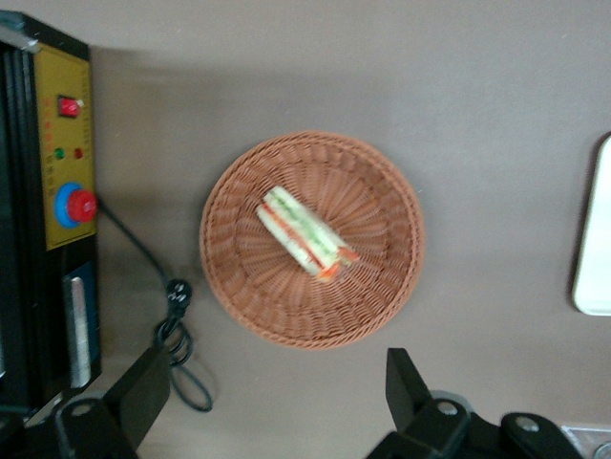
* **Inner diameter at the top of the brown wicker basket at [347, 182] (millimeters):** 274 mm
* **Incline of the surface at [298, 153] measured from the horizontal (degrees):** 59°
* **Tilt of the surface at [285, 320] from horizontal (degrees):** 57°
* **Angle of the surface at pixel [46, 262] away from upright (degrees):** 2°
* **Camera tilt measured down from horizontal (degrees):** 79°
